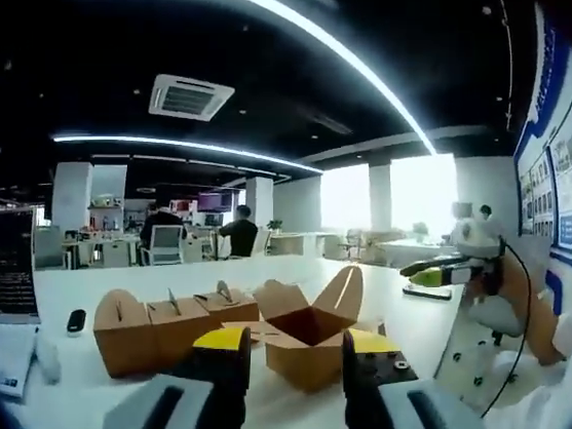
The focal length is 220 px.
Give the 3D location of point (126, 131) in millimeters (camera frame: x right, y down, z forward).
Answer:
(-2771, -1503, 2828)

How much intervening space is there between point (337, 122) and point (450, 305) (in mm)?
3581

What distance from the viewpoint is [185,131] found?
3.393 m

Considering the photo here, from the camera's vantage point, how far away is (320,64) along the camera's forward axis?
2.032 meters

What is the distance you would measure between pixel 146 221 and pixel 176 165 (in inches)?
130.89

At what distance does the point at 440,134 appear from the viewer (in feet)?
9.766

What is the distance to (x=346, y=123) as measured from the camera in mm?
3502

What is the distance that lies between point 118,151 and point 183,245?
3.140 metres

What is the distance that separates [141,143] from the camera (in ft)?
11.725

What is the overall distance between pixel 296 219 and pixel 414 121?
3828 mm

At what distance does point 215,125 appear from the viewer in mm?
3384

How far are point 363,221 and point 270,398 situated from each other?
4.819 m

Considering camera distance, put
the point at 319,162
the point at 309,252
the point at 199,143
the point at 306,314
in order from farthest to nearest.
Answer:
the point at 319,162 > the point at 309,252 > the point at 199,143 > the point at 306,314

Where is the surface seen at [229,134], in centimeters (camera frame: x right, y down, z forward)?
(-105.9, -150.5, 379.4)

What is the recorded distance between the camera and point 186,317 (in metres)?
0.272

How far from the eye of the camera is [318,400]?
194 millimetres

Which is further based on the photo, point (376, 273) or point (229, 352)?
point (376, 273)

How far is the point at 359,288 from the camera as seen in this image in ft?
1.009

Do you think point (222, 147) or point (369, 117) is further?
point (222, 147)

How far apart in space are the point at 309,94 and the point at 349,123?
1.122m

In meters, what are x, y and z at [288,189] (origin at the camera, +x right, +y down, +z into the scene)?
(0.056, -0.693, 5.968)

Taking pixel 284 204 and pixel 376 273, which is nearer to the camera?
pixel 376 273

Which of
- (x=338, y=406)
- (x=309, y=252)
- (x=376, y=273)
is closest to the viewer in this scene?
(x=338, y=406)
